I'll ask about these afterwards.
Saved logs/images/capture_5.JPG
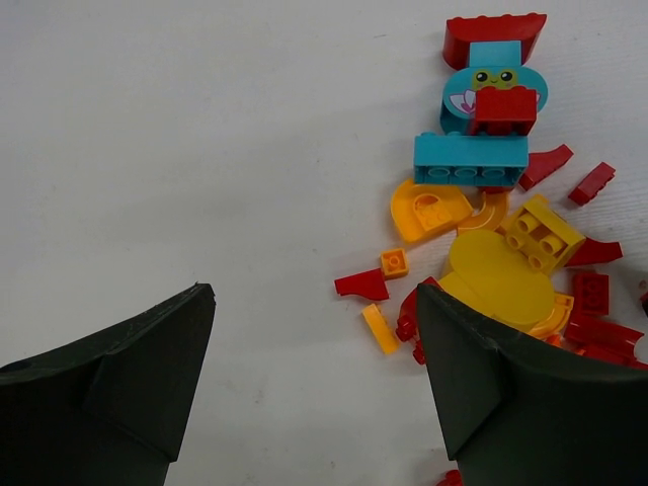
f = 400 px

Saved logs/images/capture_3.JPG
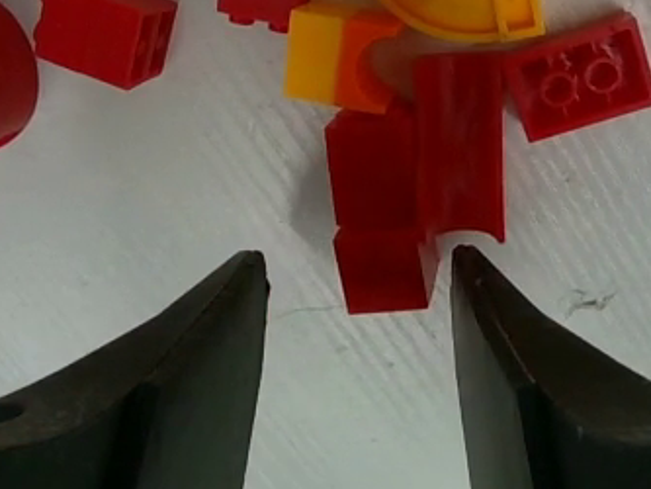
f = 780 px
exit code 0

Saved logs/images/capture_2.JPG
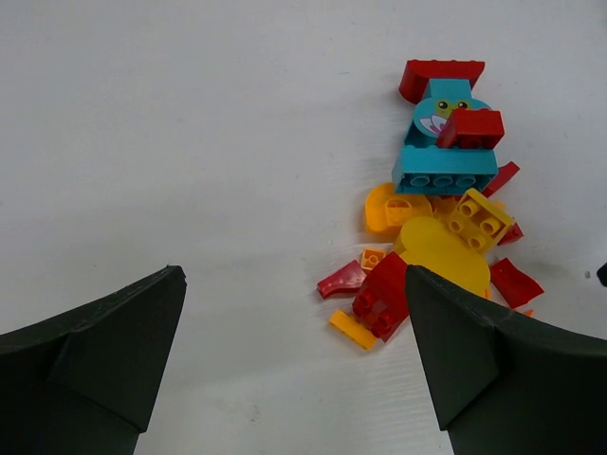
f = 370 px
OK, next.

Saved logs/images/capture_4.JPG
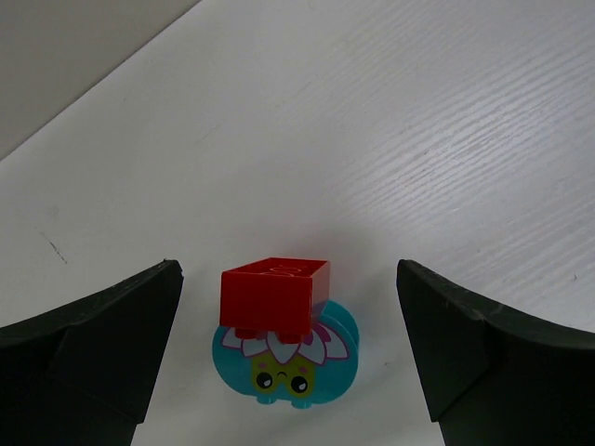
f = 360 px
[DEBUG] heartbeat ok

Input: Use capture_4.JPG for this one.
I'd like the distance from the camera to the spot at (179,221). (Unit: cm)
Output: Maybe 19.2 centimetres.
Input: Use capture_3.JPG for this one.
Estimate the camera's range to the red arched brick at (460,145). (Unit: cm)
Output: 13.8 centimetres, roughly.
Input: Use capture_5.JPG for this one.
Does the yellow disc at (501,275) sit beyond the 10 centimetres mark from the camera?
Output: yes
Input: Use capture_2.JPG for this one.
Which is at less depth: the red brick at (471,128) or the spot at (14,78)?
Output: It looks like the red brick at (471,128) is nearer.
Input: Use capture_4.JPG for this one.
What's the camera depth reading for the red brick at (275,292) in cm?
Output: Roughly 12.5 centimetres.
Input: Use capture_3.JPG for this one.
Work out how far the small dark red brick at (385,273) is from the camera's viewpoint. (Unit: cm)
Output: It's about 14.9 centimetres away.
